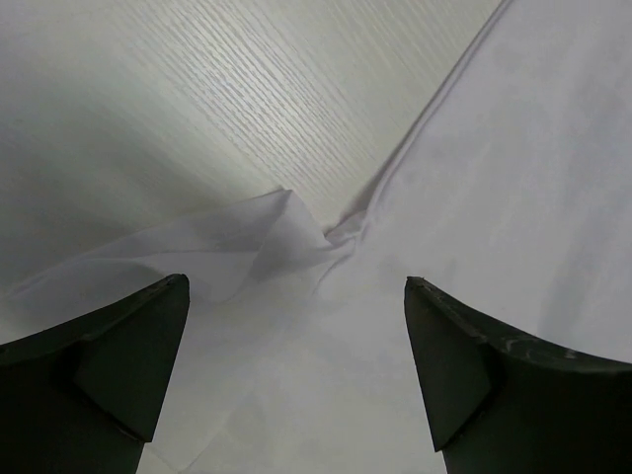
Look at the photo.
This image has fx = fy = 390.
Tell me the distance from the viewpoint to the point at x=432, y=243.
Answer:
Somewhere near 26.3 centimeters.
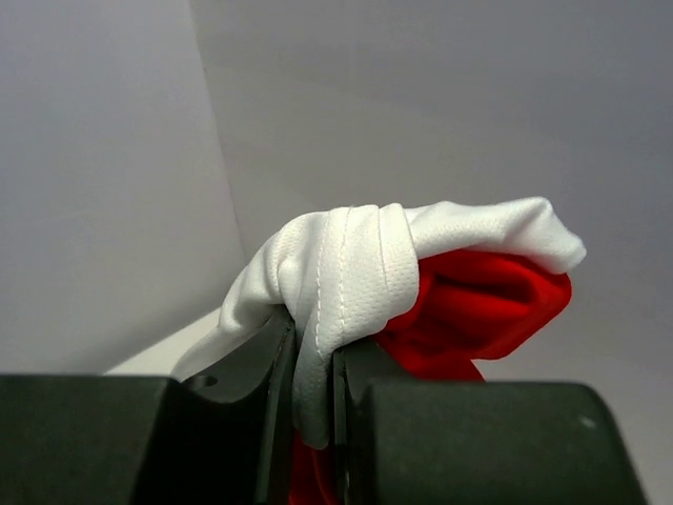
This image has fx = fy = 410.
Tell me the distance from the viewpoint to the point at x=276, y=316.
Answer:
Somewhere near 11.8 centimeters.
